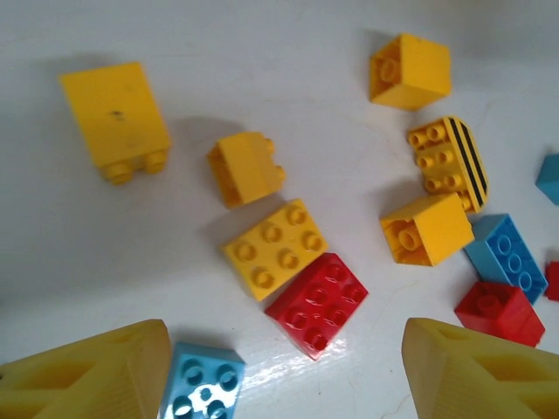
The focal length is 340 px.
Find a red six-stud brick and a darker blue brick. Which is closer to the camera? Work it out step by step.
Red six-stud brick: at (316, 304), depth ≈ 17.6 cm
Darker blue brick: at (507, 256), depth ≈ 23.5 cm
Comparison: 17.6 < 23.5
Closer to the camera: red six-stud brick
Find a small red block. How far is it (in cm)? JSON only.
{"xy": [498, 312], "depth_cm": 21.6}
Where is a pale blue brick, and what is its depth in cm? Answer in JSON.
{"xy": [203, 384], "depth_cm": 15.4}
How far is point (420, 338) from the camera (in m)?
0.08
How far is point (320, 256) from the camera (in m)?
0.19
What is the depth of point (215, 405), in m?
0.15
